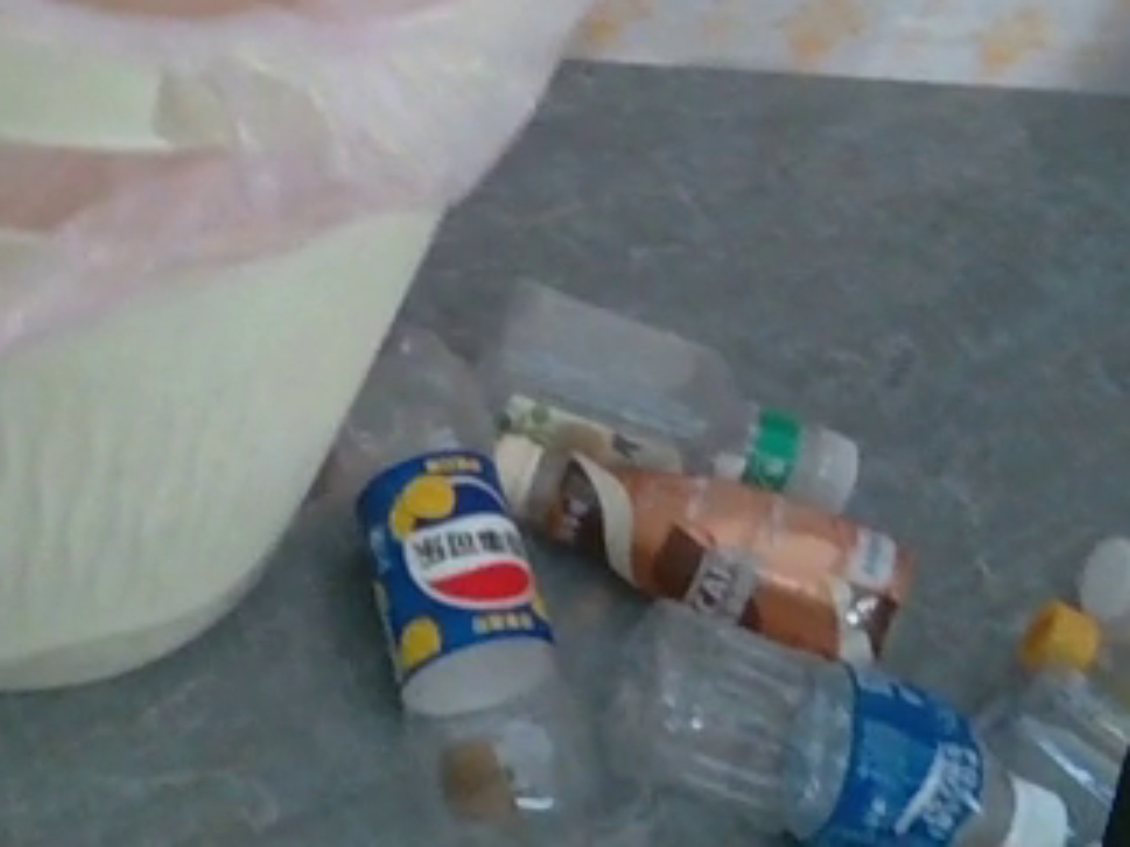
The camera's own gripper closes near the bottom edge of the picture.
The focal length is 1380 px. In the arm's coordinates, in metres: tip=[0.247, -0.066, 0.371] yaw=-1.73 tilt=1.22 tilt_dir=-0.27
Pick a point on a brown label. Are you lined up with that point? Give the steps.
Brown label: at (722, 547)
Spot straight below the gripper: below the picture
Error right in the picture ≈ 0.207 m
Error up in the picture ≈ 0.250 m
Picture right, in the arm's axes = (cos(yaw), sin(yaw)) = (cos(-1.73), sin(-1.73)) = (-0.159, -0.987)
Picture up, in the arm's axes = (-sin(yaw), cos(yaw)) = (0.987, -0.159)
Move = error right · picture right + error up · picture up = 0.207 · (-0.159, -0.987) + 0.250 · (0.987, -0.159) = (0.214, -0.244) m
New position = tip + move = (0.247, -0.066) + (0.214, -0.244) = (0.461, -0.310) m
Distance to move = √(0.214² + (-0.244)²) = 0.325 m
Lined up (within 0.02 m)? 0.325 ≥ 0.02, so no
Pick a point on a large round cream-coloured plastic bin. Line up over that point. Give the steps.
Large round cream-coloured plastic bin: at (40, 470)
Spot straight below the gripper: below the picture
Error right in the picture ≈ -0.040 m
Error up in the picture ≈ 0.169 m
Picture right, in the arm's axes = (cos(yaw), sin(yaw)) = (cos(-1.73), sin(-1.73)) = (-0.159, -0.987)
Picture up, in the arm's axes = (-sin(yaw), cos(yaw)) = (0.987, -0.159)
Move = error right · picture right + error up · picture up = -0.040 · (-0.159, -0.987) + 0.169 · (0.987, -0.159) = (0.173, 0.013) m
New position = tip + move = (0.247, -0.066) + (0.173, 0.013) = (0.420, -0.053) m
Distance to move = √(0.173² + 0.013²) = 0.173 m
Lined up already (within 0.02 m)? 0.173 ≥ 0.02, so no
